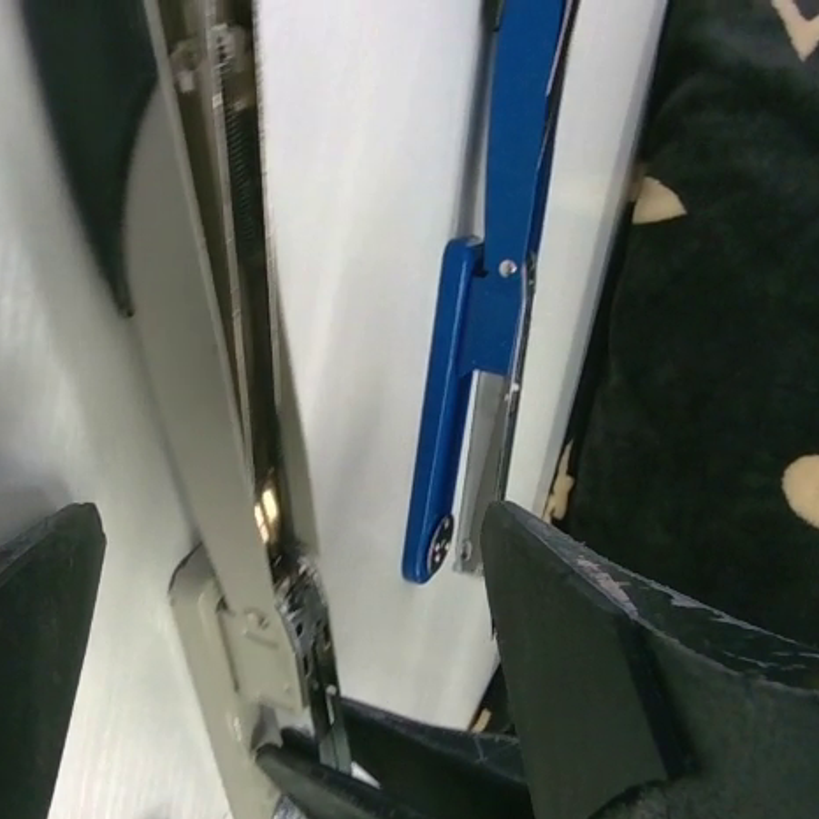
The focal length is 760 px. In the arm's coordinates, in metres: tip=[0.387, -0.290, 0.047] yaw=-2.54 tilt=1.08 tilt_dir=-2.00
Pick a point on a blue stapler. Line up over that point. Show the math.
Blue stapler: pixel (477, 347)
Spot straight below the gripper: (243, 504)
Offset right in the image: about 0.163 m
Offset up in the image: about -0.013 m (measured parallel to the ground, though from here the point appears above the landing spot)
Image right, in the arm's axes = (cos(yaw), sin(yaw)) = (cos(-2.54), sin(-2.54)) = (-0.824, -0.566)
Image up, in the arm's axes = (-sin(yaw), cos(yaw)) = (0.566, -0.824)
Move = offset right * image right + offset up * image up = 0.163 * (-0.824, -0.566) + (-0.013) * (0.566, -0.824) = (-0.142, -0.082) m
New position = tip + move = (0.387, -0.290) + (-0.142, -0.082) = (0.245, -0.372) m
Distance to move = sqrt((-0.142)^2 + (-0.082)^2) = 0.164 m
Lined up before the move (within 0.02 m)? 0.164 >= 0.02, so no
